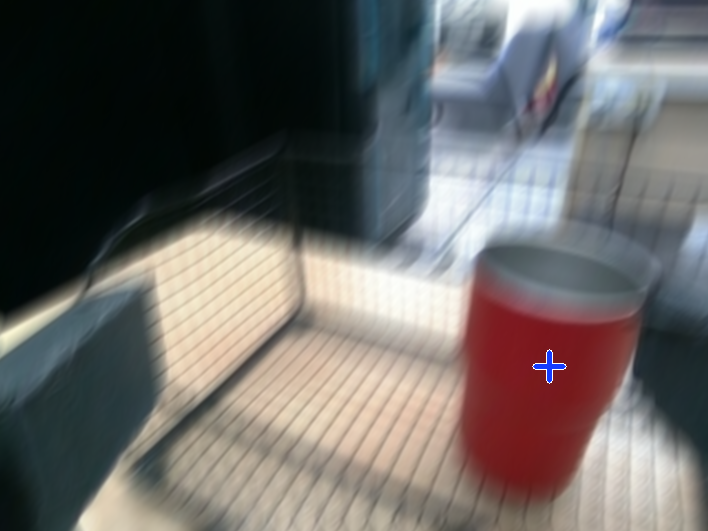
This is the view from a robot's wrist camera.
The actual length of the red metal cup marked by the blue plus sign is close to 14.5 centimeters.
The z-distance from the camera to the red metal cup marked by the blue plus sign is 21.2 centimeters.
